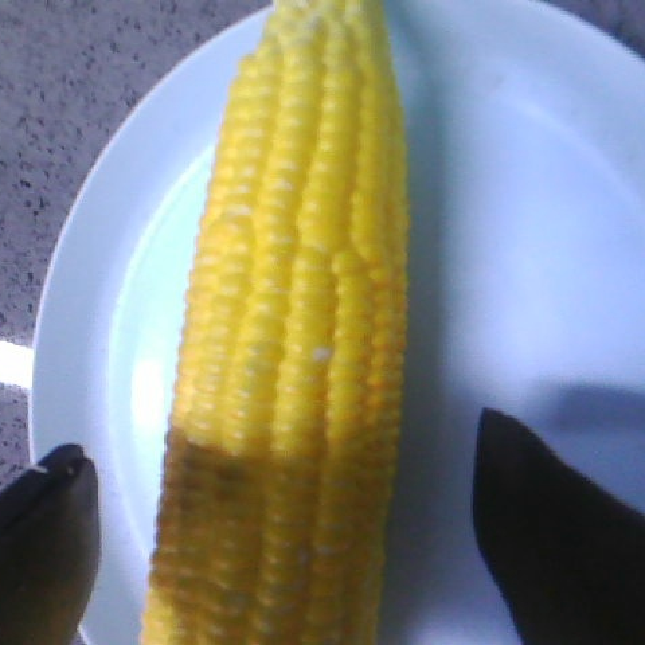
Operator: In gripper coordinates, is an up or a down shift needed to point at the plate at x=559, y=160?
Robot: Up.
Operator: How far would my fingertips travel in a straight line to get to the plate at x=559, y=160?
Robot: About 82 mm.
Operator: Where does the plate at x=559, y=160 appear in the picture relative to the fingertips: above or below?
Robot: Above.
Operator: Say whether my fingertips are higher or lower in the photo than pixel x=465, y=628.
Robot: Higher.
